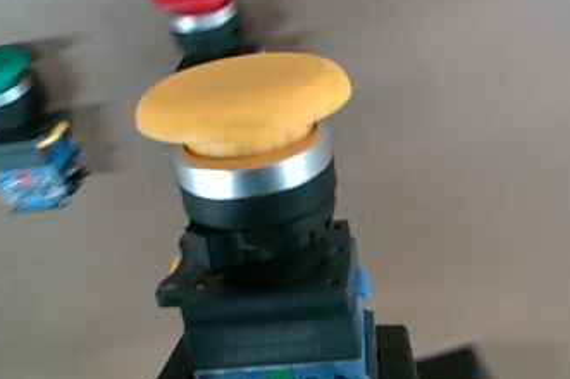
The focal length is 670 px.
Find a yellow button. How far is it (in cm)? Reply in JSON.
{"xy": [240, 105], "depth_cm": 11.8}
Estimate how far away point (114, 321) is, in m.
0.41
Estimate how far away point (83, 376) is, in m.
0.43
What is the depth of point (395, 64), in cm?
31.1
